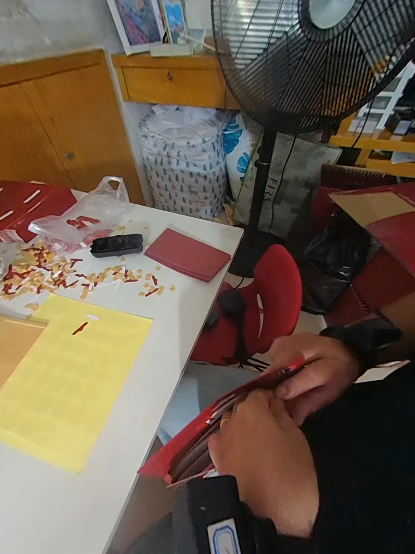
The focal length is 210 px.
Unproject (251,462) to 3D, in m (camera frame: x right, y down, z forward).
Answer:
(0.032, 0.133, 0.153)

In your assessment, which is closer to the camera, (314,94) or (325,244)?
(314,94)

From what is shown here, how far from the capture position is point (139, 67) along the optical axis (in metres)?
0.97

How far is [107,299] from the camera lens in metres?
0.42

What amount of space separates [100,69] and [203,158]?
554mm

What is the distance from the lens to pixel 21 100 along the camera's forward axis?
677mm

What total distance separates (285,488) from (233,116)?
52.52 inches

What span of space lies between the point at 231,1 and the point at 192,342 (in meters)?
0.74

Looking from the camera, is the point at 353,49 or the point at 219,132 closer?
the point at 353,49

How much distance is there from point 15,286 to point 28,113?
0.65m

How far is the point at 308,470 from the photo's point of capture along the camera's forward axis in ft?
0.48

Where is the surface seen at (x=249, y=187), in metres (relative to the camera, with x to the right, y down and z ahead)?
(0.237, -0.508, 1.211)

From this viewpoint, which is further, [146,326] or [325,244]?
[325,244]

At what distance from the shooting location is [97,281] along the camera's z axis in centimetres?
44.6

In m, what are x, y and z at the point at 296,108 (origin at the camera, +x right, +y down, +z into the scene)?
(0.258, -0.485, 0.613)

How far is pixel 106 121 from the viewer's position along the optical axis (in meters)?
1.06

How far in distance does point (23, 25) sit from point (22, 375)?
3.370ft

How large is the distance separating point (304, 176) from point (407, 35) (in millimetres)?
471

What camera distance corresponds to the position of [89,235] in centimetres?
50.6

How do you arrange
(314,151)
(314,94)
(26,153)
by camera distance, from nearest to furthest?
1. (314,94)
2. (26,153)
3. (314,151)

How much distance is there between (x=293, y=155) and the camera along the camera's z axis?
3.222 feet

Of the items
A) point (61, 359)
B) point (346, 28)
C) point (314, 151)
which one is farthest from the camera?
point (314, 151)

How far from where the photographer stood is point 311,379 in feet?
0.71
